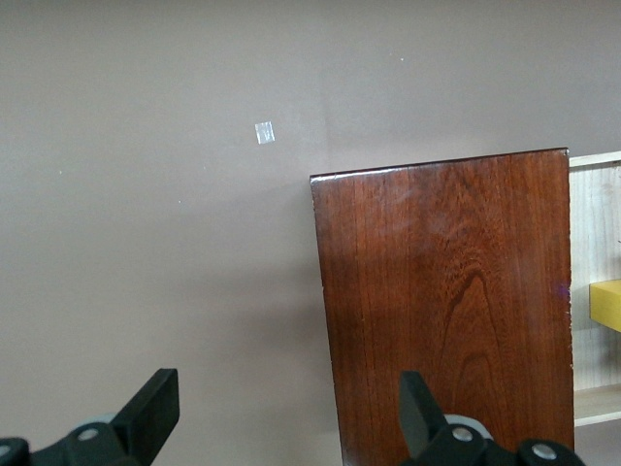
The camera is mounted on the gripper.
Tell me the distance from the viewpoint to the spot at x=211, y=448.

24.7 inches

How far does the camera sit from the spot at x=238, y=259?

23.0 inches

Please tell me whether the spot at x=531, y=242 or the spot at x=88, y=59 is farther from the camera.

the spot at x=88, y=59

